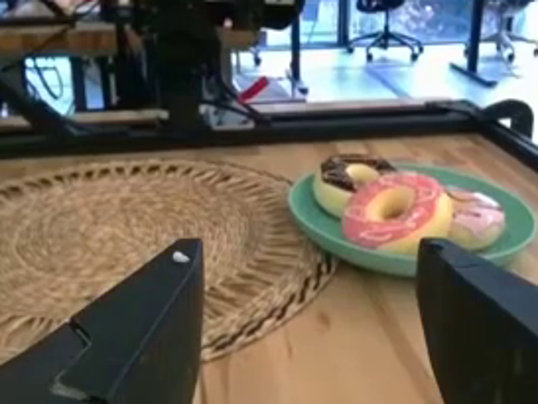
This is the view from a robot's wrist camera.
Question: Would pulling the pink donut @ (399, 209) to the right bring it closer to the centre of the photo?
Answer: No.

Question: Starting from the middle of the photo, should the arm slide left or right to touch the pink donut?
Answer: Right.

